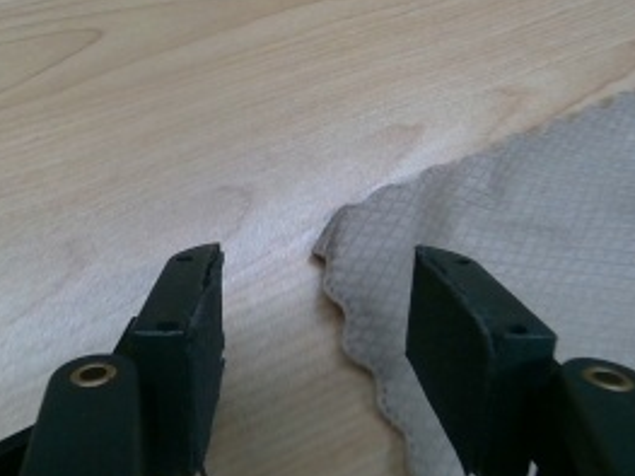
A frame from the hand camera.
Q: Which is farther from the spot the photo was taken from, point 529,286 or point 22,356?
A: point 529,286
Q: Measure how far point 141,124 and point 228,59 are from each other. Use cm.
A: 3.2
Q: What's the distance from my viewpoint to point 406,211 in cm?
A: 13.7
